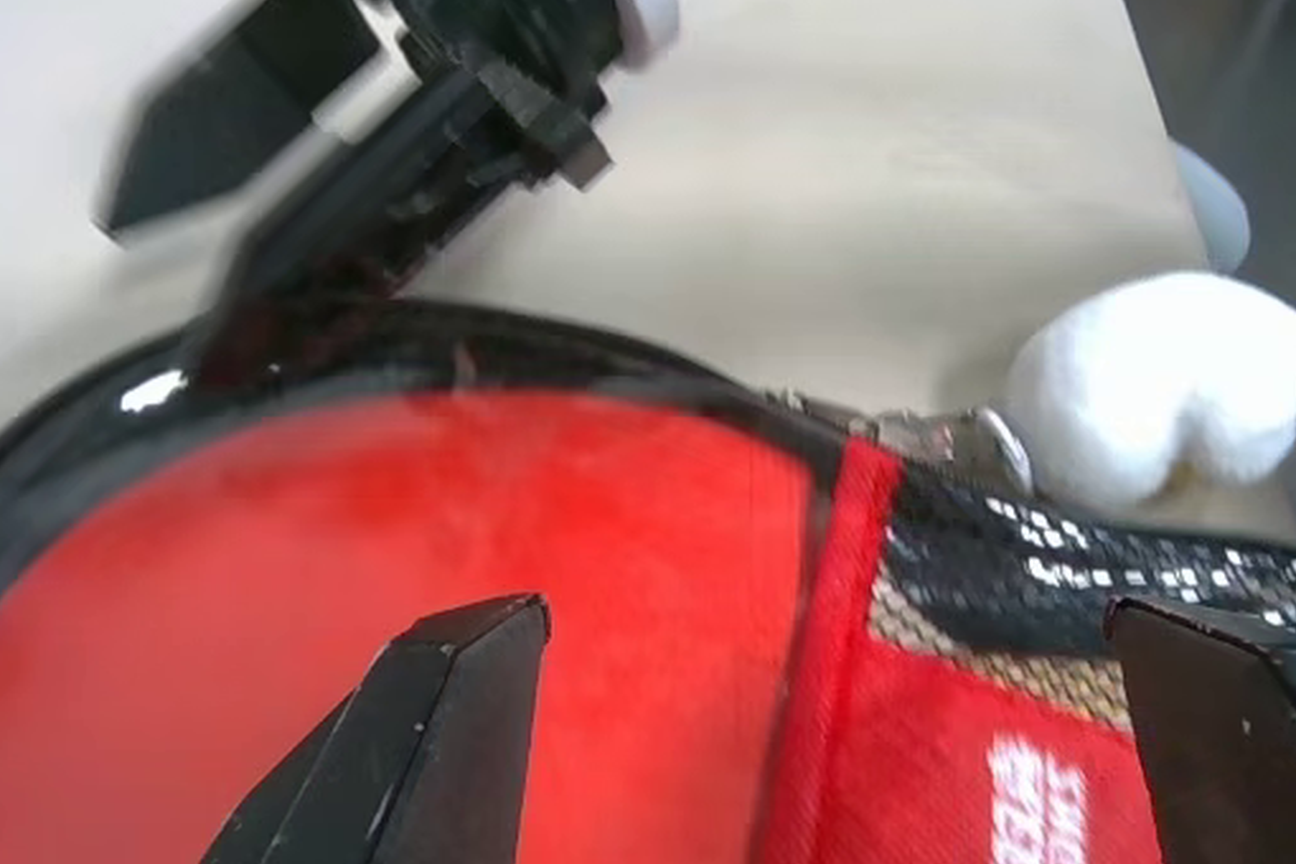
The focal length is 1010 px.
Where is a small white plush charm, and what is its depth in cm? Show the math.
Position in the image: (1188, 367)
Opposite edges: (1141, 280), (1178, 464)
Apparent size = sqrt((1178 - 1141)^2 + (464 - 280)^2) = 188 px
True size ≈ 4.4 cm
Distance from the camera = focal length * true size / apparent size = 1010 * 4.4 / 188 = 23.6 cm
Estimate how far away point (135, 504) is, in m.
0.192
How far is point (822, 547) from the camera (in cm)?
19.0
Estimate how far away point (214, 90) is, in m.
0.216
